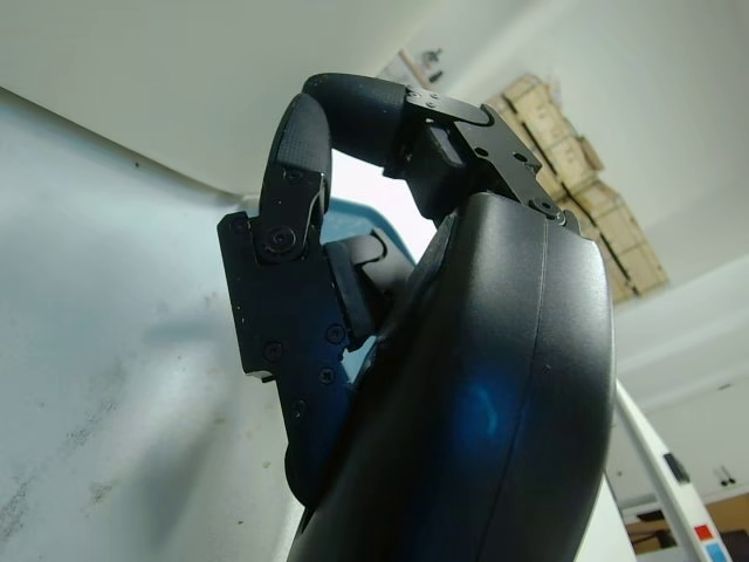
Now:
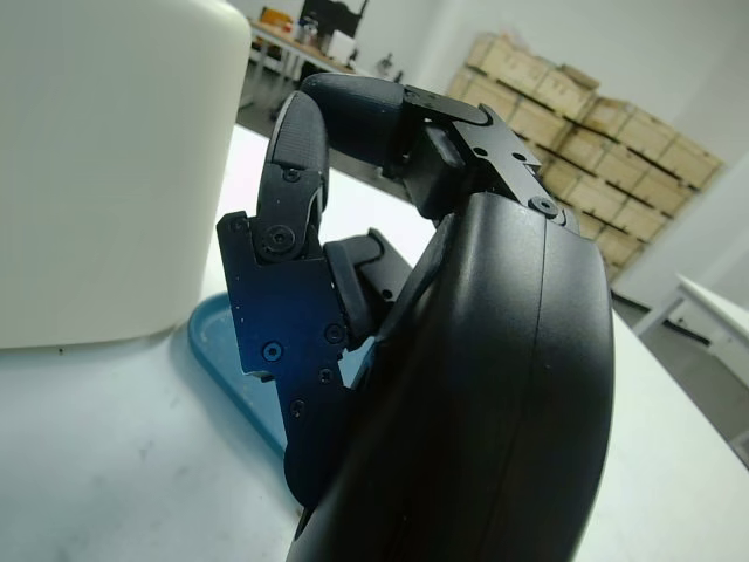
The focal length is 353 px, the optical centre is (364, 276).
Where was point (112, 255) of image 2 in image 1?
[250, 88]
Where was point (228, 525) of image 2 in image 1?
[268, 401]
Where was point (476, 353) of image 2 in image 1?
on the gripper
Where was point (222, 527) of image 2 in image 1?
[263, 401]
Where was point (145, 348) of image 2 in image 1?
[214, 203]
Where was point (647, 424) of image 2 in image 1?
hidden
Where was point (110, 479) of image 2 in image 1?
[171, 312]
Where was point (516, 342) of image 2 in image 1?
on the gripper
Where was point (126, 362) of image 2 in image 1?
[196, 207]
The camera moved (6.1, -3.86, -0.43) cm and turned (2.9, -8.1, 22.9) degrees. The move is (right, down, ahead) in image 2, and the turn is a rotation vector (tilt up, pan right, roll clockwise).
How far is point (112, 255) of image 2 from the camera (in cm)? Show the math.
In image 1: (250, 88)
Lens distortion: small
Without the rotation = (250, 88) rotated by (-2.9, 8.1, -22.9) degrees = (248, 163)
Disparity in x = 248 - 112 = 136 px
Pixels from centre = 248 - 364 = -116 px
Depth = (focal length * move right - pixels from centre * move ahead) / disparity = (353 * 6.1 - (-116) * (-0.43)) / 136 = (2153.3 - 49.88) / 136 = 2103.42 / 136 = 15.5 cm
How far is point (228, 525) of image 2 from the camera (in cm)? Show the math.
In image 1: (268, 401)
Lens distortion: small
Without the rotation = (268, 401) rotated by (-2.9, 8.1, -22.9) degrees = (376, 437)
Disparity in x = 376 - 228 = 148 px
Pixels from centre = 376 - 364 = 12 px
Depth = (focal length * move right - pixels from centre * move ahead) / disparity = (353 * 6.1 - 12 * (-0.43)) / 148 = (2153.3 - (-5.16)) / 148 = 2158.46 / 148 = 14.6 cm
